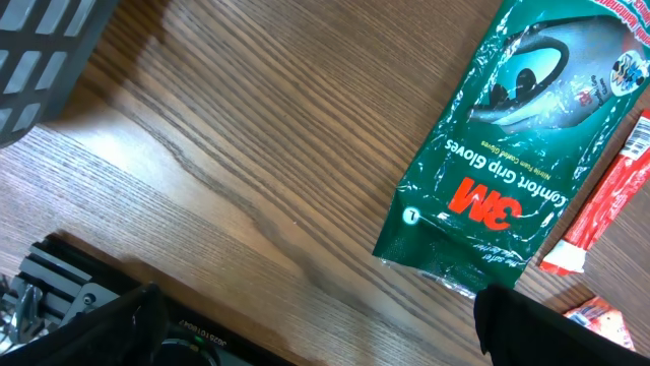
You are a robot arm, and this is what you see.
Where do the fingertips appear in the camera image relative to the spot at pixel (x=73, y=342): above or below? Above.
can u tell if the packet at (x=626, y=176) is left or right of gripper Right.
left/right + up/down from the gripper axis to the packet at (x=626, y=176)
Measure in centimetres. Right 24.9 centimetres and down 4.0 centimetres.
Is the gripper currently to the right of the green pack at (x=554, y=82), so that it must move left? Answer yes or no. No.
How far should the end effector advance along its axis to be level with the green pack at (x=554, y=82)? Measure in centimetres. 17.4 centimetres.
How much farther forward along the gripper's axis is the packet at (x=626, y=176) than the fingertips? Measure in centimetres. 17.5 centimetres.
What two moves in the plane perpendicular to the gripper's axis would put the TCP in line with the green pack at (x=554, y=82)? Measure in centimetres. Right 16.6 centimetres and up 3.4 centimetres.
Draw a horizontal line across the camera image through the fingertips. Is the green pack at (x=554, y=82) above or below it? Above.
